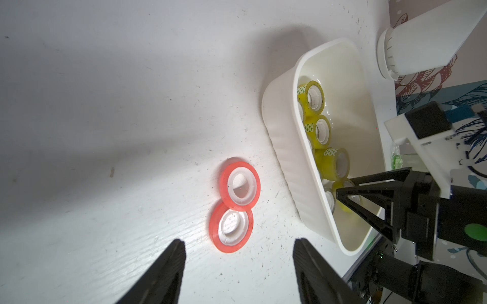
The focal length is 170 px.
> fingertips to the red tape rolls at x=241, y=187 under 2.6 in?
no
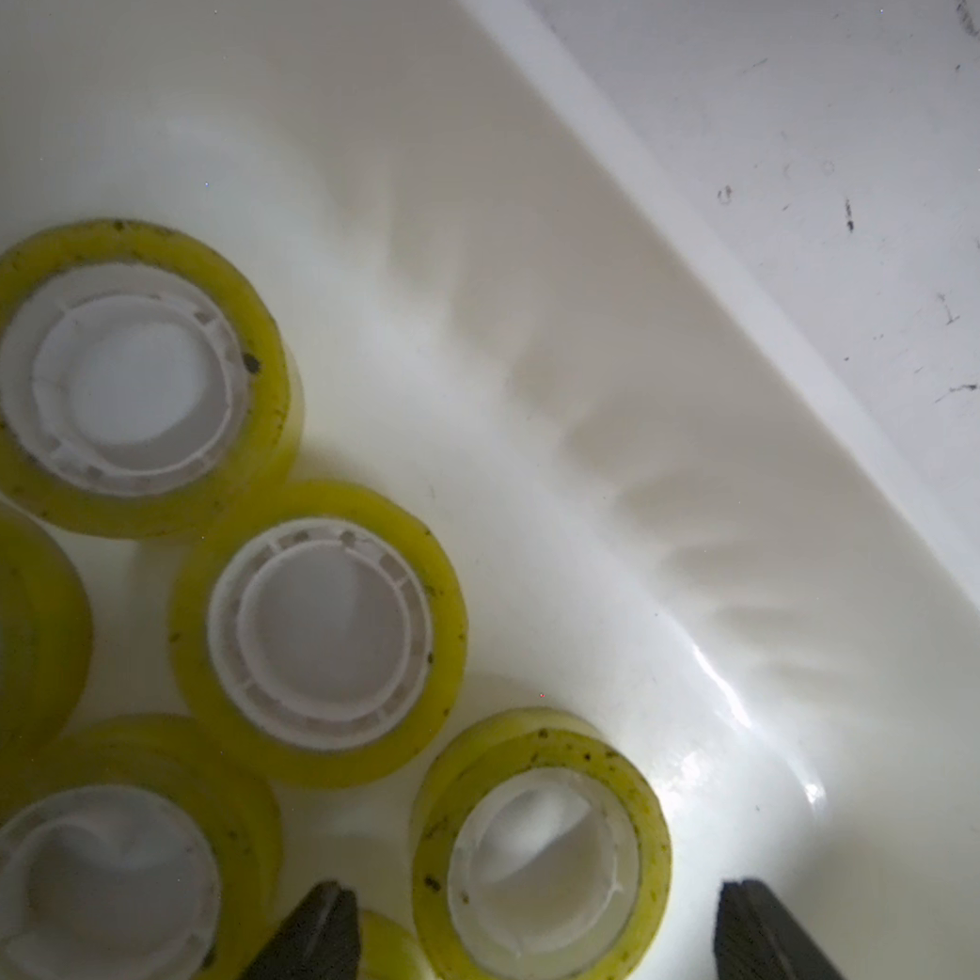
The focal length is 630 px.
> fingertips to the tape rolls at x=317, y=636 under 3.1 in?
yes
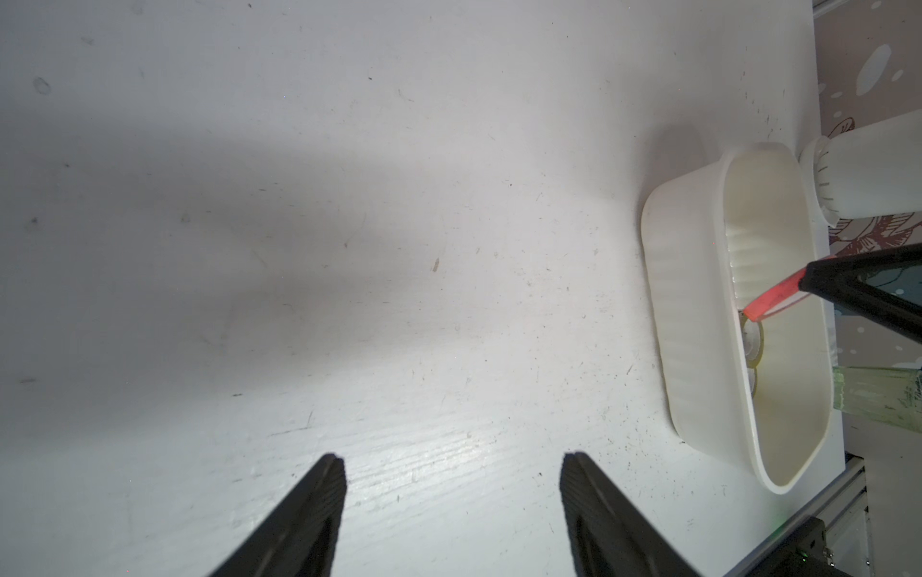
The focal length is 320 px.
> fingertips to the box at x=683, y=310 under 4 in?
no
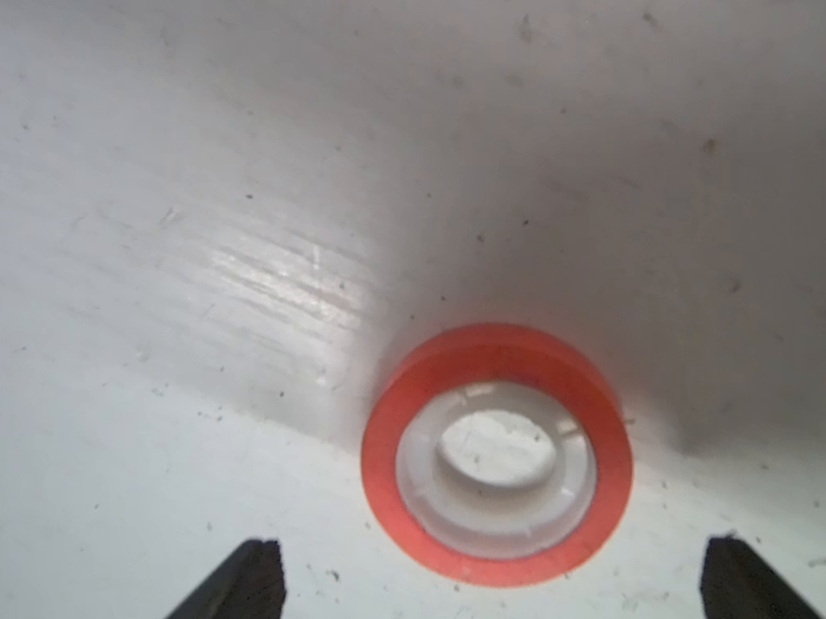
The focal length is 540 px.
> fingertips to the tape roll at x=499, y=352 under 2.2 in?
yes
